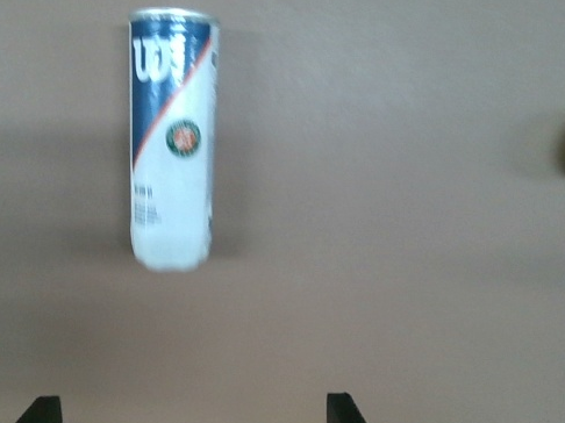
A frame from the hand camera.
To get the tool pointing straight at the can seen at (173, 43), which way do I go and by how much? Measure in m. 0.026 left, 0.184 up
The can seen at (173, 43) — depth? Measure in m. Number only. 0.337
